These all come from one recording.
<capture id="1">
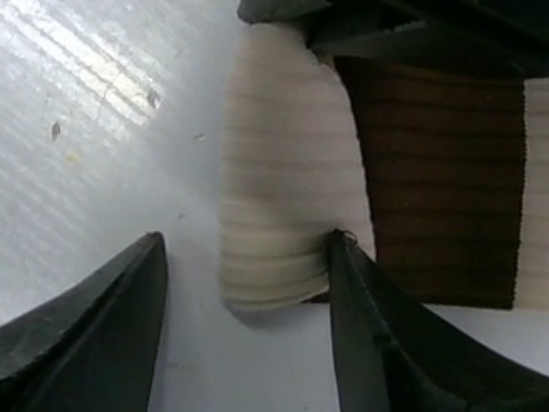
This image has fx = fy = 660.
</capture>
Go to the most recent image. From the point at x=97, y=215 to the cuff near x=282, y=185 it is 44 mm.
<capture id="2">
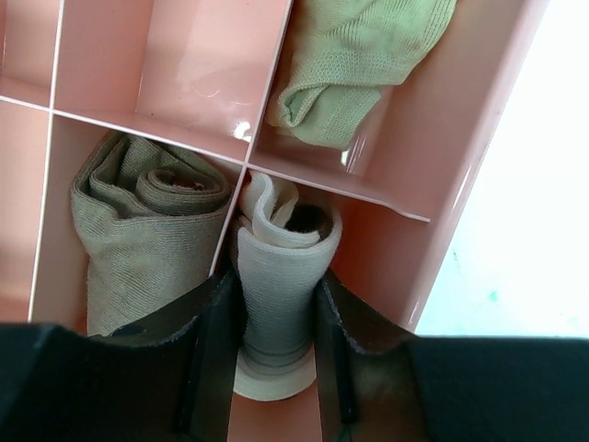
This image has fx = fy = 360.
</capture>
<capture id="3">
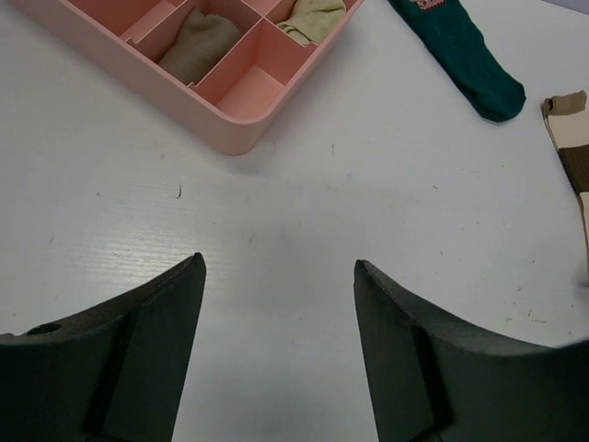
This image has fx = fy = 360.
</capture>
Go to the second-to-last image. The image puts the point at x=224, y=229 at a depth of 128 mm.
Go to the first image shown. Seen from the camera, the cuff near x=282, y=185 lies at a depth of 145 mm.
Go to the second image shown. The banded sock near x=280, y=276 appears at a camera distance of 116 mm.
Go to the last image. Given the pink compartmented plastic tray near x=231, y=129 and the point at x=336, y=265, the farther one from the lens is the point at x=336, y=265.
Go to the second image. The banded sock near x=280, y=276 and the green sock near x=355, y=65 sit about 85 mm from each other.
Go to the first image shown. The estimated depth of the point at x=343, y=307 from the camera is 118 mm.
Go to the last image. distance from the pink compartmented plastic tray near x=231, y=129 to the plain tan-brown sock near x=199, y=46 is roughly 89 mm
